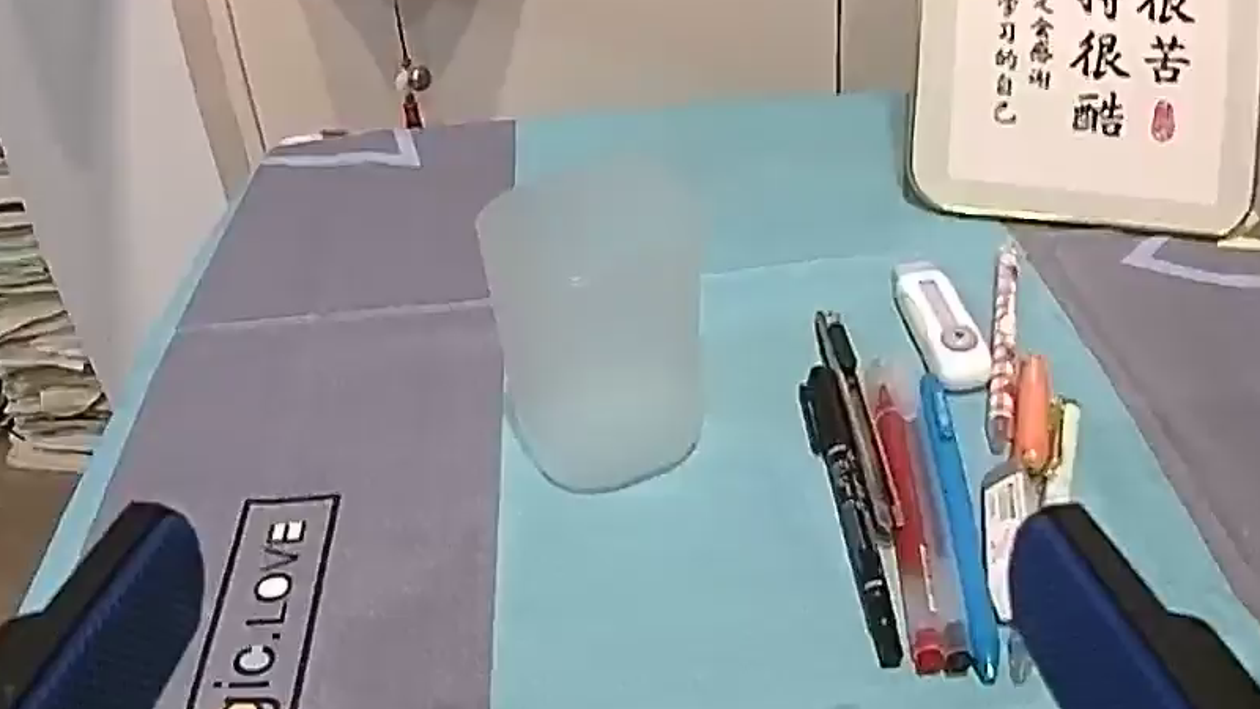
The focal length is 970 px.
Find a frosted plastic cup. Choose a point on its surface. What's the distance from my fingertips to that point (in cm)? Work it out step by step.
Where the fingertips would meet: pixel (616, 488), depth ≈ 13.1 cm
Frosted plastic cup: pixel (616, 391), depth ≈ 32.3 cm
Ahead = object depth − fingertip depth = 32.3 − 13.1 = 19.2 cm
Right of the fingertips ≈ 0.0 cm
Down from the fingertips ≈ 1.7 cm
Straight-line distance = √(ahead² + right² + down²) = √(19.2² + 0.0² + 1.7²) = 19.3 cm
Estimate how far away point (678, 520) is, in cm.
33.2
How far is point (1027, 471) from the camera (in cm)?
32.5
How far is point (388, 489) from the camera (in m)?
0.352
